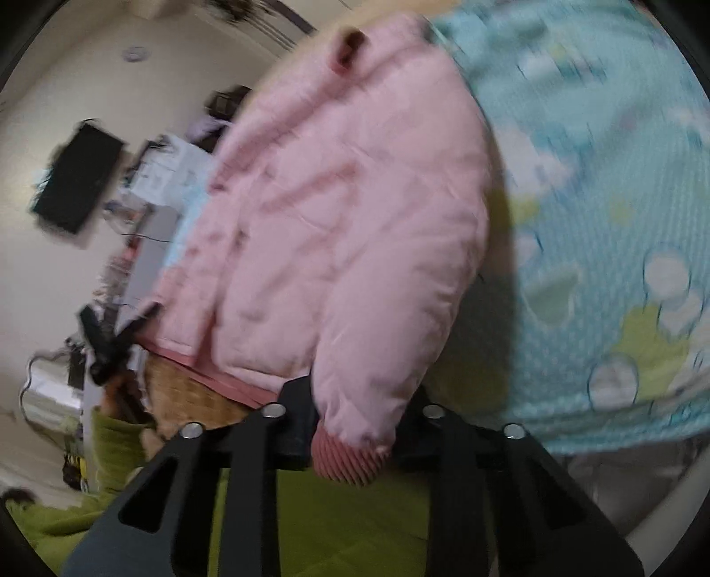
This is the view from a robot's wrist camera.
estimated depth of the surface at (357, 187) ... 19.2cm
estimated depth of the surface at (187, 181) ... 149.4cm
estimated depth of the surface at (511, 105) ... 15.3cm
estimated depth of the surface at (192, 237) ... 48.4cm
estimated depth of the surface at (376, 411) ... 7.4cm
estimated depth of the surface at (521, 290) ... 12.4cm
